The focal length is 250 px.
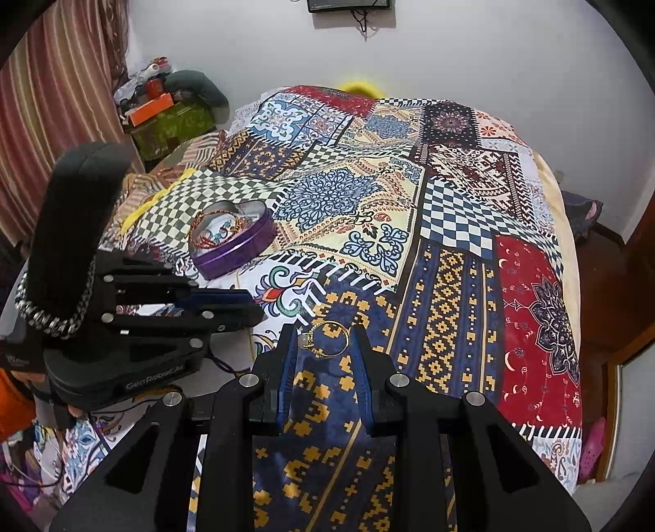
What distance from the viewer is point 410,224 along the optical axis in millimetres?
239

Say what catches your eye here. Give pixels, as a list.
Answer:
- gold ring [330, 339]
- striped curtain [53, 107]

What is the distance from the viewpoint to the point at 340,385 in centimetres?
13.8

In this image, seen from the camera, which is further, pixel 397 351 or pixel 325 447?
pixel 397 351

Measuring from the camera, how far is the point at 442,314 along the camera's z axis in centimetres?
17.9

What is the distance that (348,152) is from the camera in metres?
0.465

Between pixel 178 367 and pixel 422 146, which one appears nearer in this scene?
pixel 178 367

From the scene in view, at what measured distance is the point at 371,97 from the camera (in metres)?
1.084

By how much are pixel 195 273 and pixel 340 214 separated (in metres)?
0.175

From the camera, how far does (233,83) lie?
48.18 inches

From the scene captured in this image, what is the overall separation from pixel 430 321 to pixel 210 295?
162 millimetres

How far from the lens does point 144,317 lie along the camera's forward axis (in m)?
0.108

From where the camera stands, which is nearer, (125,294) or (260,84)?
(125,294)

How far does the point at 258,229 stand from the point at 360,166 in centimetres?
18.8

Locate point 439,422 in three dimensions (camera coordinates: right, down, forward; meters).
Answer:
(0.037, 0.047, 0.061)

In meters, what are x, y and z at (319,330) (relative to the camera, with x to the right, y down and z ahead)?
(0.000, 0.040, 0.168)

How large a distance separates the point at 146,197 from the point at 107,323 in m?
0.859

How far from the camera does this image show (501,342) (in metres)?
0.150
